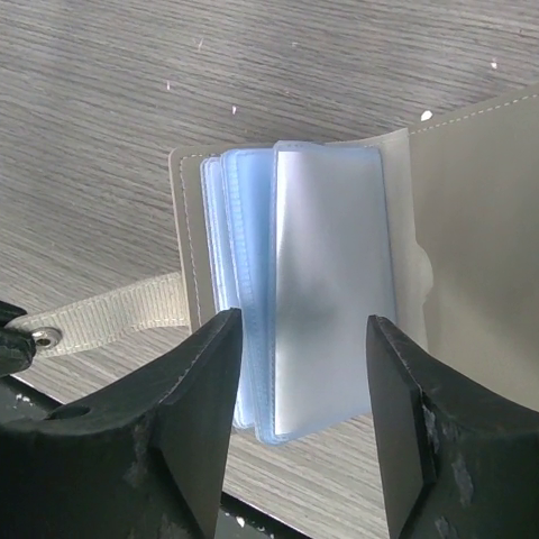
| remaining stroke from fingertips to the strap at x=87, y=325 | 0.007 meters |
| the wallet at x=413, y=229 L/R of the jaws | right |
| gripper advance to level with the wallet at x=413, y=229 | 0.041 meters |
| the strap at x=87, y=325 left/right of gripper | left |
